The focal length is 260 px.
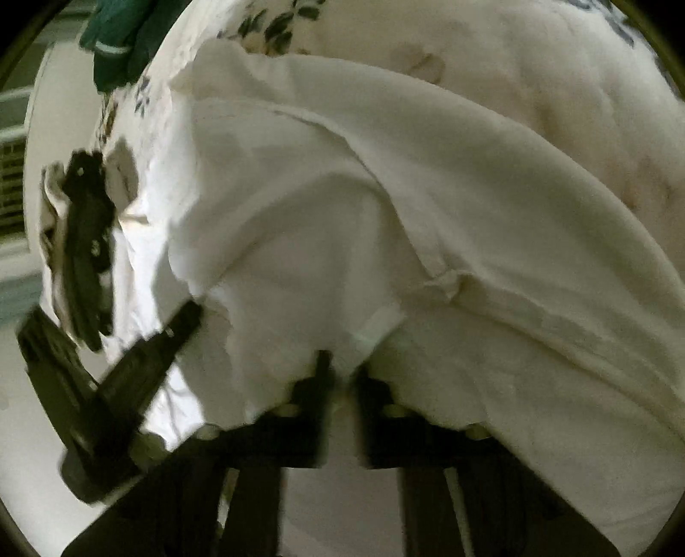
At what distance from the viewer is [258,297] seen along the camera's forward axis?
0.396ft

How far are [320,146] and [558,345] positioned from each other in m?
0.13

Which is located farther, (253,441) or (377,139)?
(377,139)

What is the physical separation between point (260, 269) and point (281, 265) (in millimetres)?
11

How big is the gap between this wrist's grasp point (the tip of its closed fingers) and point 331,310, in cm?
3.4

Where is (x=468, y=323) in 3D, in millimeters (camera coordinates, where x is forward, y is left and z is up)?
(96, -51, -12)

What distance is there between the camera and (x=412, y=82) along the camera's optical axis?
7.3 cm

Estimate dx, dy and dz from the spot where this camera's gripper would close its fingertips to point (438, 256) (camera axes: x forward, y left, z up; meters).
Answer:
(-0.038, -0.035, 0.050)

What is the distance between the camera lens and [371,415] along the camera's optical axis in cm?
7.7

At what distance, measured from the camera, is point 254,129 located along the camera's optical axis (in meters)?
0.10

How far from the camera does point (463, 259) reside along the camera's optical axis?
87 mm

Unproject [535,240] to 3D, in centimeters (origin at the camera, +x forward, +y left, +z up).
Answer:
(7.5, -7.1, 1.9)

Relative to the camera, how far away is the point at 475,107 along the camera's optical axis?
69 millimetres

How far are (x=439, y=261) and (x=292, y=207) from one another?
2.48 inches

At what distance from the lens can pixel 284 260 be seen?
11.6 centimetres

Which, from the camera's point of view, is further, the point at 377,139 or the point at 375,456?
the point at 377,139

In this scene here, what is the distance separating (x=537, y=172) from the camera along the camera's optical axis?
67mm

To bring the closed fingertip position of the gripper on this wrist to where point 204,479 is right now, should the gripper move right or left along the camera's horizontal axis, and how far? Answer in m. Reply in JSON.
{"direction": "left", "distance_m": 0.034}

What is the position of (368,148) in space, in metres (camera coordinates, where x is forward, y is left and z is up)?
(0.088, -0.011, 0.055)

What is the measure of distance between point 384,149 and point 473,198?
0.04 metres

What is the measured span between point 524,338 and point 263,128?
0.14m

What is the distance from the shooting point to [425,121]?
7.6 cm

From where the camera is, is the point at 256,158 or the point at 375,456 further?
the point at 256,158

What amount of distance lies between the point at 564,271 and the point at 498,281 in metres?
0.03
